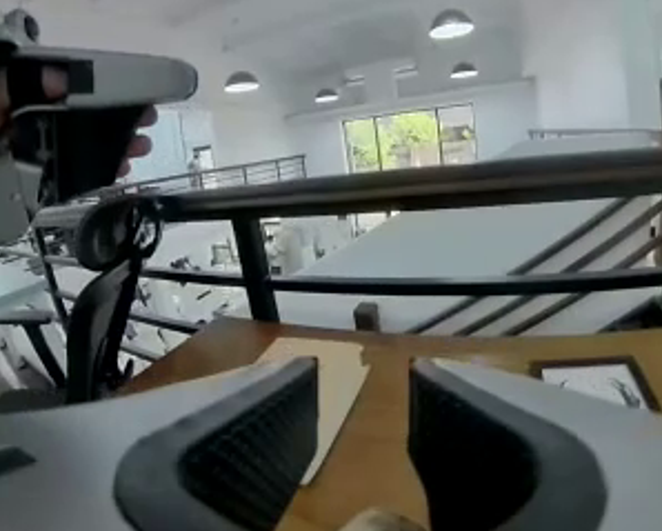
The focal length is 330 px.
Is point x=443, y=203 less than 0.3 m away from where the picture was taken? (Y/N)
N
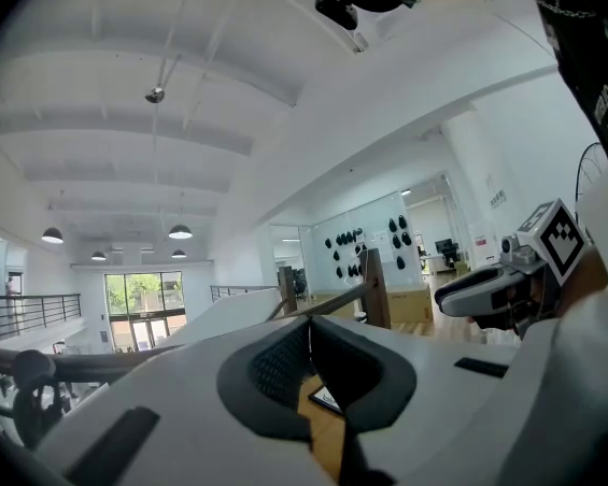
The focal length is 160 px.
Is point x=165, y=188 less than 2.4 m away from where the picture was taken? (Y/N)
N
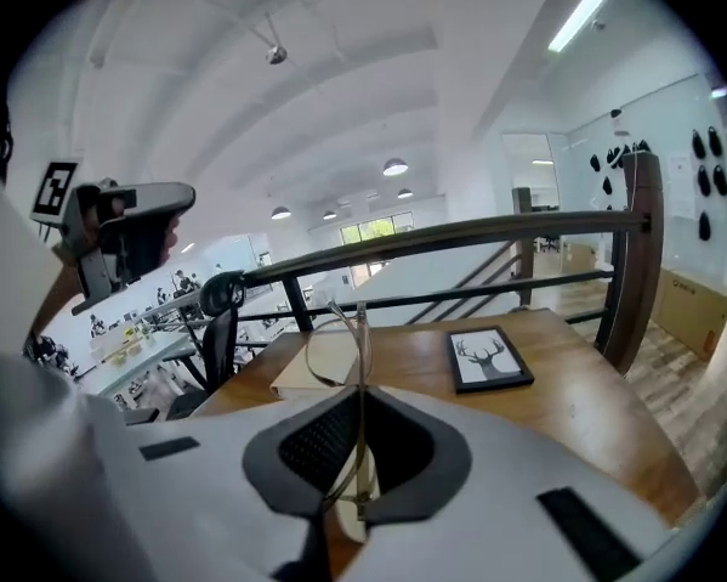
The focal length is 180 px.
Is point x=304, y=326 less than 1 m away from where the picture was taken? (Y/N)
Y
